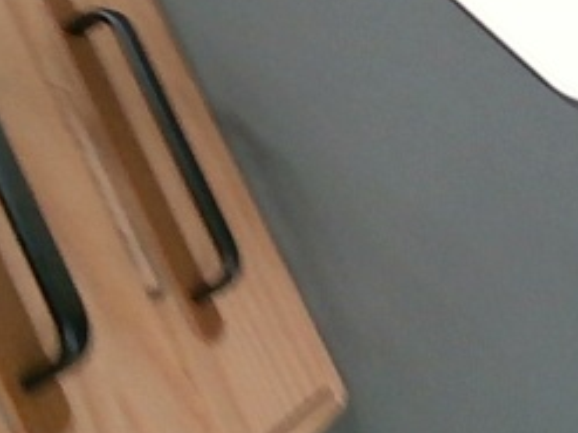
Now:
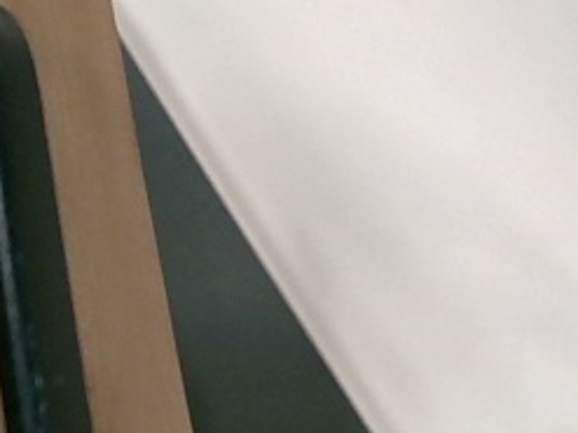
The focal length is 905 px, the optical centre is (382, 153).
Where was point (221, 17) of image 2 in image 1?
out of view
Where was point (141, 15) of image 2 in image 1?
out of view
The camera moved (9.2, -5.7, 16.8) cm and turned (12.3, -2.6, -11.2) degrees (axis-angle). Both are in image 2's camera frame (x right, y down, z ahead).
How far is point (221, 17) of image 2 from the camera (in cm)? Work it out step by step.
In image 1: out of view, so can't triangulate
Depth by eye ≈ 43.7 cm
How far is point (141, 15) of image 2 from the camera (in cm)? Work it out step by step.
In image 1: out of view, so can't triangulate
Depth by eye ≈ 45.1 cm
